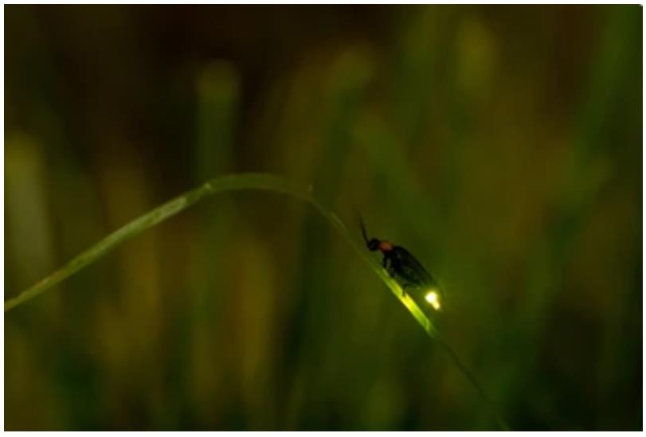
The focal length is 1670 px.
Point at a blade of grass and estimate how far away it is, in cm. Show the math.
Position in the image: (240, 185)
Edge pixels: (9, 301), (479, 384)
Size in the image = sqrt((479 - 9)^2 + (384 - 301)^2) = 477 px
Actual size ≈ 4.3 cm
Depth = focal length * actual size / size in the image = 1670 * 4.3 / 477 = 15.1 cm
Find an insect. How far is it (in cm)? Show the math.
Position in the image: (405, 268)
Edge pixels: (360, 220), (440, 304)
Size in the image = sqrt((440 - 360)^2 + (304 - 220)^2) = 116 px
Actual size ≈ 1.2 cm
Depth = focal length * actual size / size in the image = 1670 * 1.2 / 116 = 17.3 cm
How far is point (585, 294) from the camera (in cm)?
20.7
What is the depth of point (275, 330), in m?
0.21
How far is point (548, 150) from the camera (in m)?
0.22
